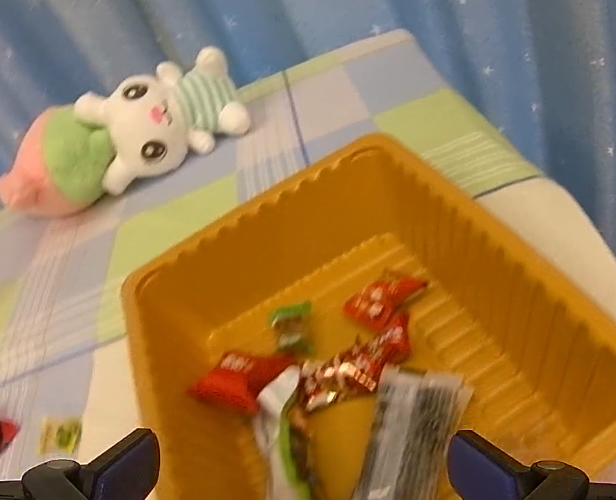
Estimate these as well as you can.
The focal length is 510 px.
Quick one: depth of point column 140, row 10 (centimetres)? ~67.4 centimeters
Tell me which of point column 141, row 382 and point column 31, row 65 is more distant from the lens. Point column 31, row 65
Compare point column 439, row 304 with point column 156, row 415: which one is closer to the camera? Point column 156, row 415
At what distance from the camera does point column 320, row 108 appear (centimetres)? ~56.3 centimeters
